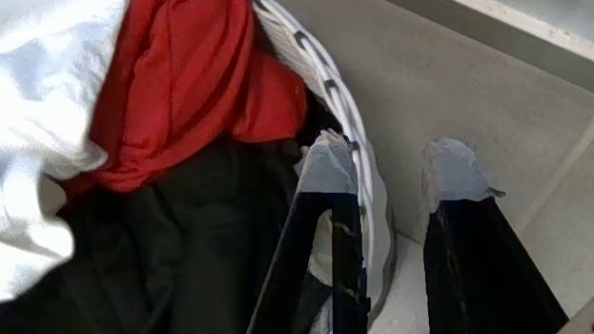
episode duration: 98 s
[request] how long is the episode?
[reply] 98 s
[request] Estimate depth: the basket near (x=334, y=92). Give it in m.
[reply] 0.363
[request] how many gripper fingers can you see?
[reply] Two
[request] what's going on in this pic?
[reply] A gripper with black fingers and grey tips is over the edge of a white basket holding red, white and black cloth, on a tiled floor.
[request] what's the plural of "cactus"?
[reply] Cacti or cactuses
[request] Tell me: point (x=220, y=327) or point (x=434, y=30), which is nearer the camera?
[reply] point (x=220, y=327)
[request] Tell me the distance between point (x=430, y=30) and point (x=164, y=193). Give it in m.
[reply] 0.426
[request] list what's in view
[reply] A white woven basket, red, white and black fabric, two gripper fingers and a grey tiled floor.
